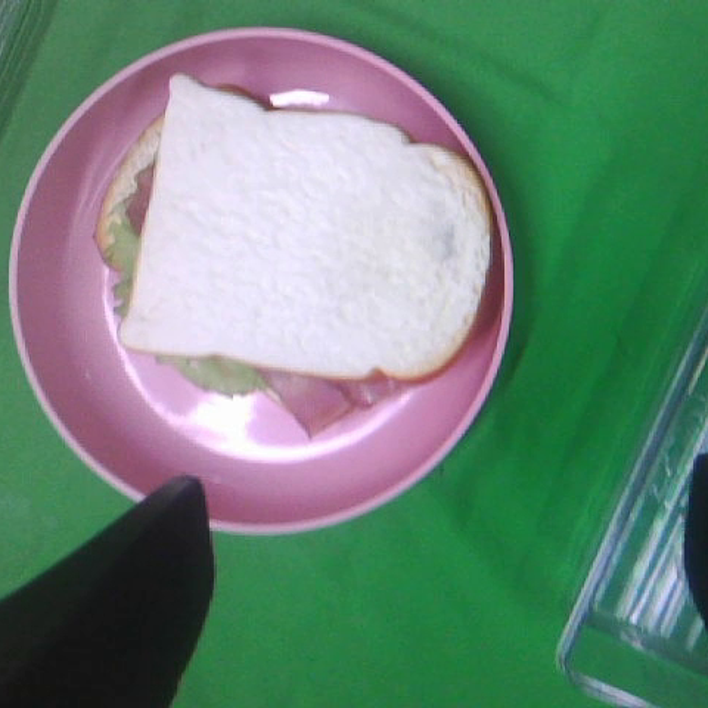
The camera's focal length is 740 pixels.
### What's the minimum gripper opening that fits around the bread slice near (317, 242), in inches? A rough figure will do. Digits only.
5

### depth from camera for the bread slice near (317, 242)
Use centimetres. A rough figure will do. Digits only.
28

